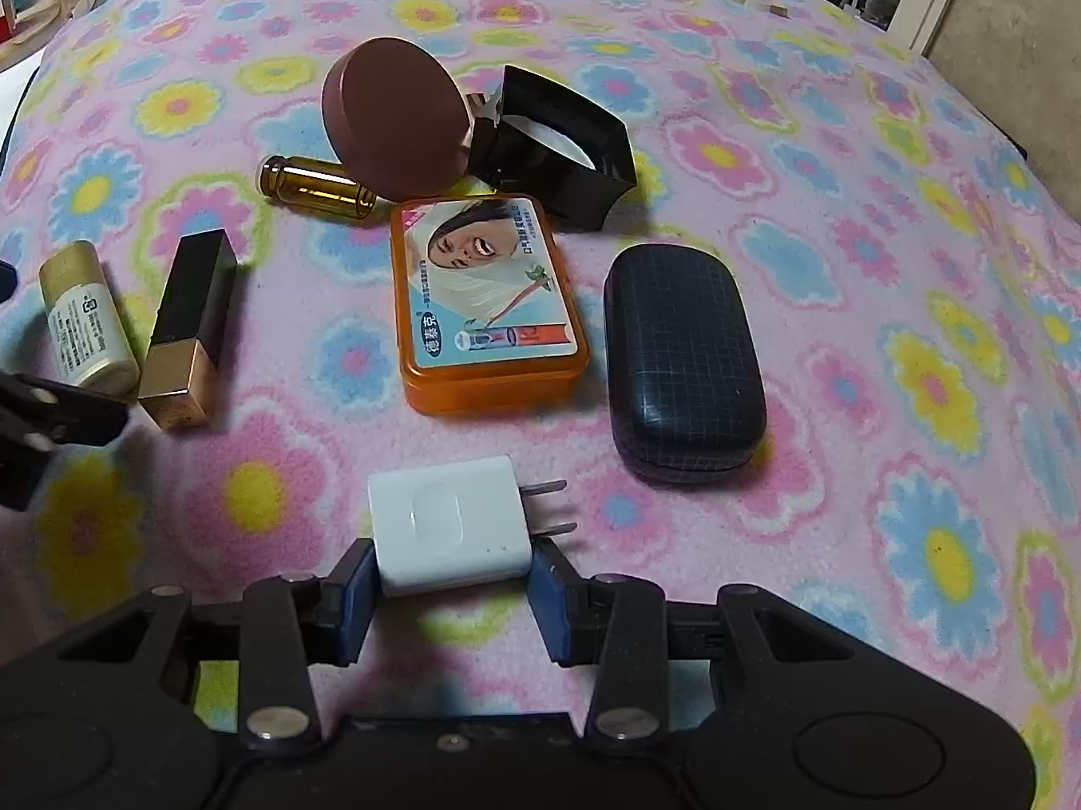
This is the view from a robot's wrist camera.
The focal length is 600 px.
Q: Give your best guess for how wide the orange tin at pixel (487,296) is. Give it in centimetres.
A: That'd be about 5.6 centimetres.
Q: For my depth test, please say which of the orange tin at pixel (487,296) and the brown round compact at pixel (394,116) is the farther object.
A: The brown round compact sits farther back.
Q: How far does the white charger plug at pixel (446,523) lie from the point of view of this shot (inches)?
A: I'd estimate 5.3 inches.
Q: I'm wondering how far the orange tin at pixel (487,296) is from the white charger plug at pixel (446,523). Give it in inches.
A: 3.1 inches
